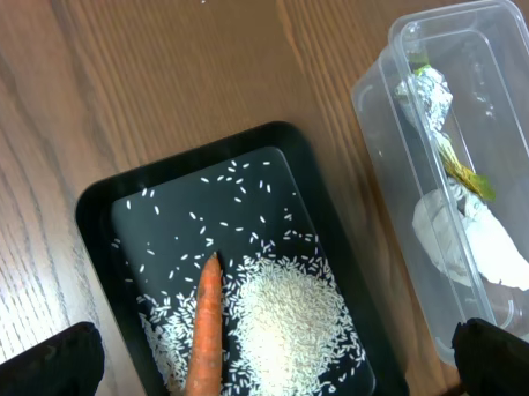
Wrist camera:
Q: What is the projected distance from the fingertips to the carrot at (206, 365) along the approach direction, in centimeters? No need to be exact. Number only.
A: 13
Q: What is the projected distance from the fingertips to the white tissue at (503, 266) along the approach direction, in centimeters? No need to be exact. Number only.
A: 22
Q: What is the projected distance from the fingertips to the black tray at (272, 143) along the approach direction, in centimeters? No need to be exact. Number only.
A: 26
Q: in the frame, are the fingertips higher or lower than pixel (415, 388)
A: higher
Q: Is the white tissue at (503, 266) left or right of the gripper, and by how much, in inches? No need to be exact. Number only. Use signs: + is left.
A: -8
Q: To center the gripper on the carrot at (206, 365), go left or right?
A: left
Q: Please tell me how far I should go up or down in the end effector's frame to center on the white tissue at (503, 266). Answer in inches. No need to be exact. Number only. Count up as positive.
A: -5
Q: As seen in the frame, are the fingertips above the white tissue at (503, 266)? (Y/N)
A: N
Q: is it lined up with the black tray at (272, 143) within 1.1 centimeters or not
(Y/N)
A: N
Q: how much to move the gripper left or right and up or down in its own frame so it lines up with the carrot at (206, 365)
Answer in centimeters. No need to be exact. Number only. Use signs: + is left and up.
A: [5, -16]
